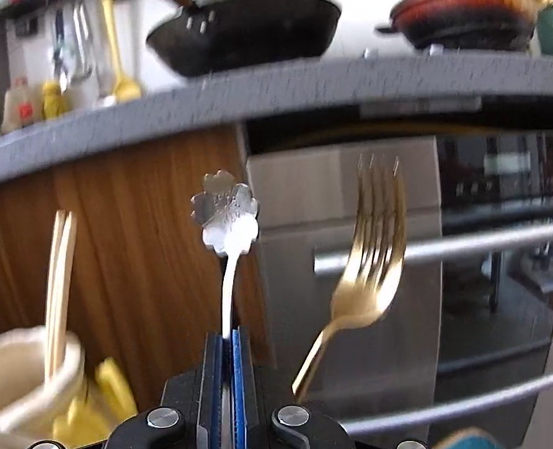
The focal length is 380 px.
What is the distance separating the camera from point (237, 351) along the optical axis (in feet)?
0.349

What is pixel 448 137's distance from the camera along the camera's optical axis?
0.368 metres

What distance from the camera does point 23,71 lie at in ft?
2.829

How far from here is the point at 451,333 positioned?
0.421m

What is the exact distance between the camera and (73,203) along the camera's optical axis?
0.384 meters

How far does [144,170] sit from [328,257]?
0.206m

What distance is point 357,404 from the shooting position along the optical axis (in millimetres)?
437

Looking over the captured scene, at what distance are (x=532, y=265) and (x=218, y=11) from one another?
540 millimetres

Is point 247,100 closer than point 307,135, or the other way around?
point 247,100

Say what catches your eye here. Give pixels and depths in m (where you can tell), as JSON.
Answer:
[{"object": "steel oven", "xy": [508, 272], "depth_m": 0.402}, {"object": "gold fork", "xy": [371, 241], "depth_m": 0.135}, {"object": "silver spoon", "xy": [225, 210]}]

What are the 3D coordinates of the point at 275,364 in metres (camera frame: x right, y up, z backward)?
(0.001, -0.162, -0.421)

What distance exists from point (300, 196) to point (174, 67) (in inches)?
15.62

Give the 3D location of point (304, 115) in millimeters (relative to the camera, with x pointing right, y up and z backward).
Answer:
(32, 120, -409)

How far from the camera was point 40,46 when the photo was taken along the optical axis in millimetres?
848

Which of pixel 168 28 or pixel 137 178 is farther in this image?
pixel 168 28

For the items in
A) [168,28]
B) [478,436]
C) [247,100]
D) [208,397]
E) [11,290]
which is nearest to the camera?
[208,397]

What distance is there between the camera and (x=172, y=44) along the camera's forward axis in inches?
21.74

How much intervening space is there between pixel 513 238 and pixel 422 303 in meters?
0.127
